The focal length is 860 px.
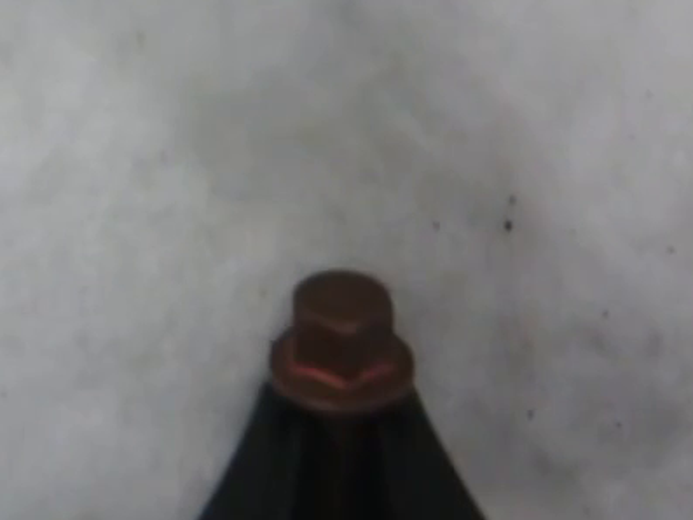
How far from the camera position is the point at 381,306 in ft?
0.33

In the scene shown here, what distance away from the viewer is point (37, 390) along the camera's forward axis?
0.394 feet

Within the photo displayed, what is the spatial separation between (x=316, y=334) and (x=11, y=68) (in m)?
0.05

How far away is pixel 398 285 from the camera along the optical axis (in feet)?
0.41

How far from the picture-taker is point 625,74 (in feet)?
0.40

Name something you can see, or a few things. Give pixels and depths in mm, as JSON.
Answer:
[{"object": "table", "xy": [34, 72], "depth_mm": 109}, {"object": "bolt", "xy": [344, 342], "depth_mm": 97}]

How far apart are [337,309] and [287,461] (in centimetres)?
1.7

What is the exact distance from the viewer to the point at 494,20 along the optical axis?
116 mm

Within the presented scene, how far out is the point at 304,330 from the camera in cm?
9.9

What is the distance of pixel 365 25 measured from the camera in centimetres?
11.4

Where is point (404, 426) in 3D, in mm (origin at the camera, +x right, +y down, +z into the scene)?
(7, 20, 105)

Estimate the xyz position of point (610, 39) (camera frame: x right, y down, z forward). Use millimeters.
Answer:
(37, -31, 119)

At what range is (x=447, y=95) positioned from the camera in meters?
0.12
